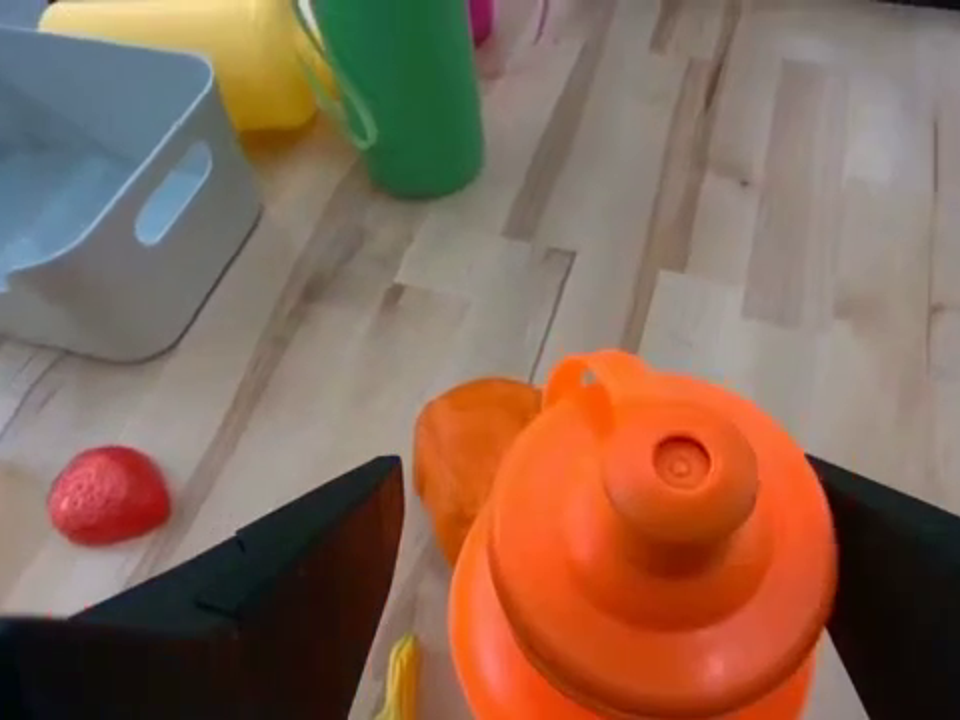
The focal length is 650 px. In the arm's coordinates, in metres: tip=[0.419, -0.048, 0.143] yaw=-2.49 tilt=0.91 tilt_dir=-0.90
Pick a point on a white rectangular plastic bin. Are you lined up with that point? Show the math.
White rectangular plastic bin: pixel (77, 201)
Where the gripper would land if lowered vertically: (575, 639)
Error right in the image ≈ -0.279 m
Error up in the image ≈ 0.234 m
Image right, in the arm's axes = (cos(yaw), sin(yaw)) = (cos(-2.49), sin(-2.49)) = (-0.795, -0.606)
Image up, in the arm's axes = (-sin(yaw), cos(yaw)) = (0.606, -0.795)
Move = error right * image right + error up * image up = -0.279 * (-0.795, -0.606) + 0.234 * (0.606, -0.795) = (0.364, -0.017) m
Target = tip + move = (0.419, -0.048) + (0.364, -0.017) = (0.783, -0.065) m
Distance to move = sqrt(0.364^2 + (-0.017)^2) = 0.364 m
Lined up (within 0.02 m)? 0.364 >= 0.02, so no
